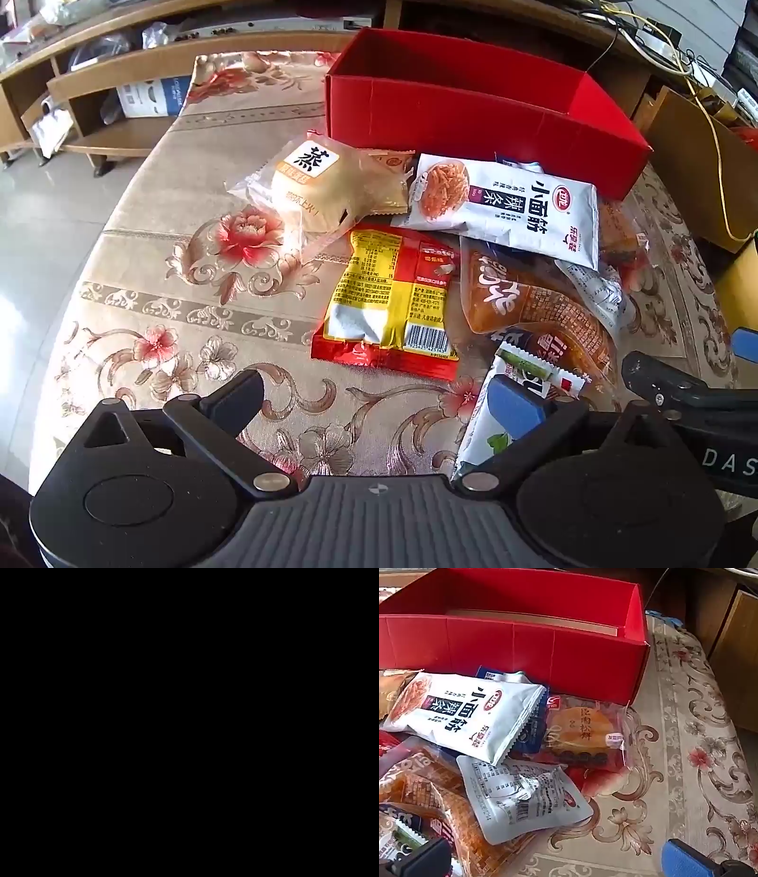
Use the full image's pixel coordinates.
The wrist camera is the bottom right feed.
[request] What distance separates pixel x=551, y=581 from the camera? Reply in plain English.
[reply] Along the camera's viewing axis, pixel x=551, y=581 is 408 millimeters out.
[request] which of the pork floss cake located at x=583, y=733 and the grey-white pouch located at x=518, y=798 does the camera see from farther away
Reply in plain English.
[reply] Of the pork floss cake located at x=583, y=733 and the grey-white pouch located at x=518, y=798, the more distant from the viewpoint is the pork floss cake.
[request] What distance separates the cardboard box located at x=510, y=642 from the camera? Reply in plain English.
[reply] Seen from the camera, the cardboard box located at x=510, y=642 lies at a depth of 278 millimeters.
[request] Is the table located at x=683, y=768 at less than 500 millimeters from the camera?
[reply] yep
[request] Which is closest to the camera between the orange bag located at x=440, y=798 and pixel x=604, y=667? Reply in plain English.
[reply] For the orange bag located at x=440, y=798 versus pixel x=604, y=667, closer to the camera is the orange bag located at x=440, y=798.
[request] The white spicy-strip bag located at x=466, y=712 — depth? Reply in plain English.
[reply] The white spicy-strip bag located at x=466, y=712 sits 229 millimeters from the camera.
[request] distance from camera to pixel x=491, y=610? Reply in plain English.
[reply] Relative to the camera, pixel x=491, y=610 sits at a depth of 441 millimeters.
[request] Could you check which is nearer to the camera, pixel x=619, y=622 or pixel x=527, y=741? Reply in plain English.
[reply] Of pixel x=619, y=622 and pixel x=527, y=741, the shallower in depth is pixel x=527, y=741.
